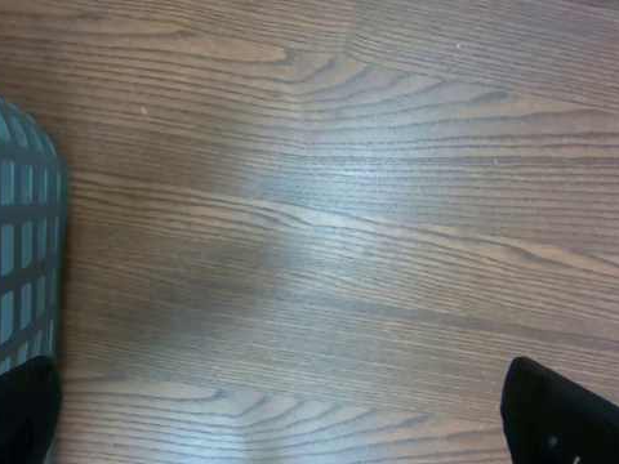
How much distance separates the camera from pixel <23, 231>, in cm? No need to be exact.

~23cm

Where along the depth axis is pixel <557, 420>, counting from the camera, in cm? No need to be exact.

~7cm

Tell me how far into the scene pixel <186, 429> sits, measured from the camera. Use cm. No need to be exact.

~34cm

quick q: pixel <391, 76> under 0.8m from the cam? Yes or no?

yes

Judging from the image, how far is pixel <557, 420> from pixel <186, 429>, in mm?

~333mm

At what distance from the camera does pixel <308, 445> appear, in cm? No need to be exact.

~36cm

